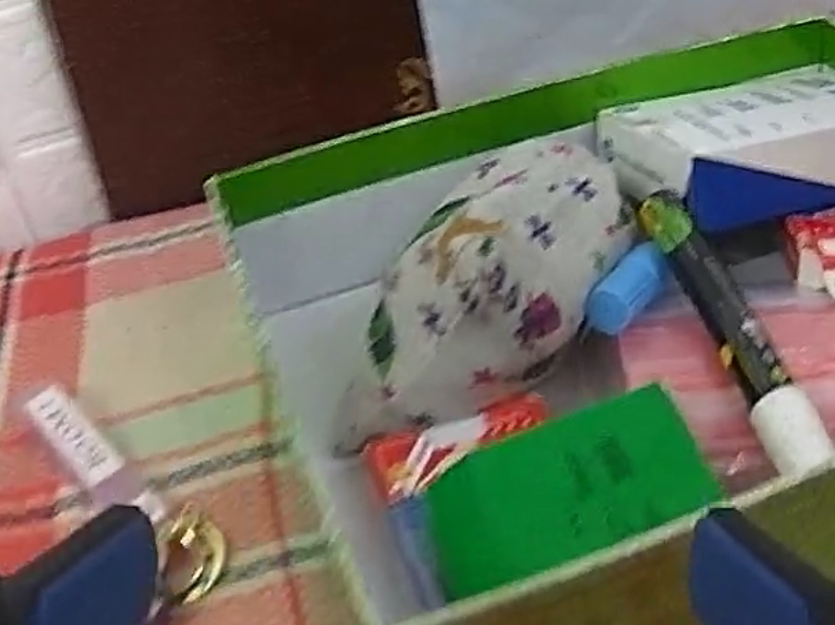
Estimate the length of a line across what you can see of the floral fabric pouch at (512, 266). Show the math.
Actual size ~ 13.4 cm
Edges: (345, 442), (610, 164)
Apparent size = sqrt((610 - 345)**2 + (442 - 164)**2) = 384 px
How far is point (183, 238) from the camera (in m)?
0.473
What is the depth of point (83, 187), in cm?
50.5
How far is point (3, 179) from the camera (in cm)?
49.1
